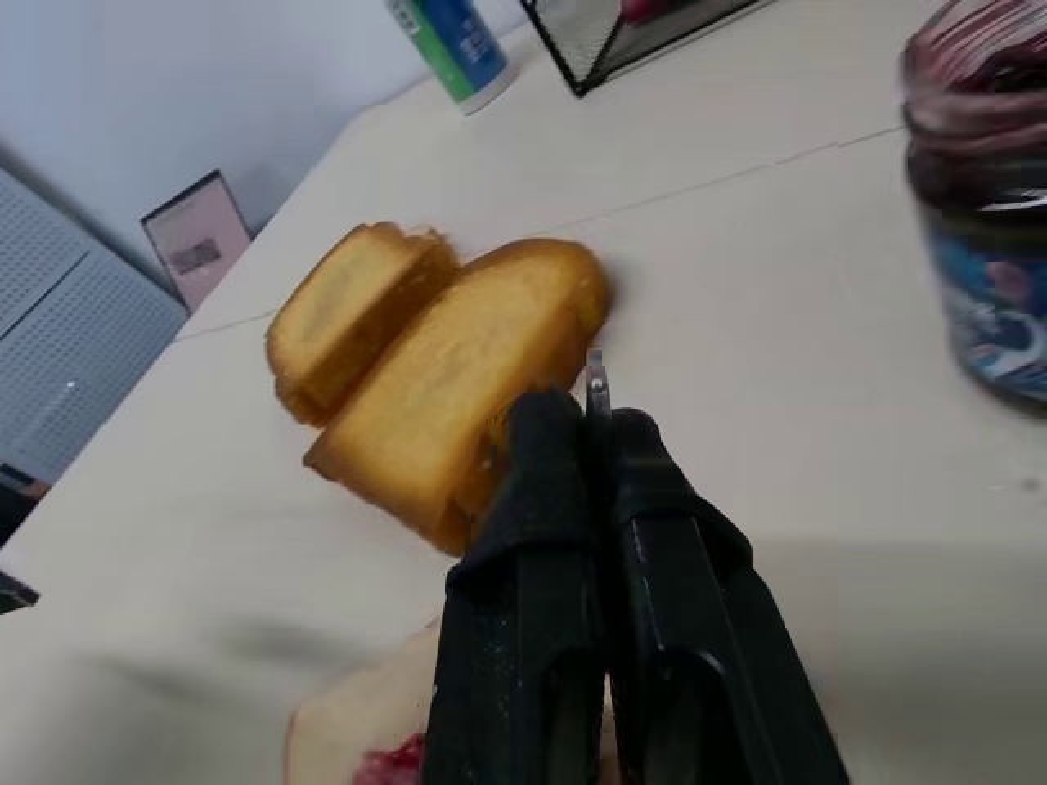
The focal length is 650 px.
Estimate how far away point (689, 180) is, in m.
0.29
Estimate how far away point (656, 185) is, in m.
0.30
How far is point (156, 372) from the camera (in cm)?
61.3
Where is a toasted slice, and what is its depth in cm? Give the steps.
Location: (380, 277)
Endpoints: (277, 394), (416, 235)
Apparent span = √((416 − 277)² + (394 − 235)²) = 211 px
Actual span ≈ 11.0 cm
Distance = focal length × actual span ÷ apparent span = 650 × 11.0 ÷ 211 = 33.9 cm
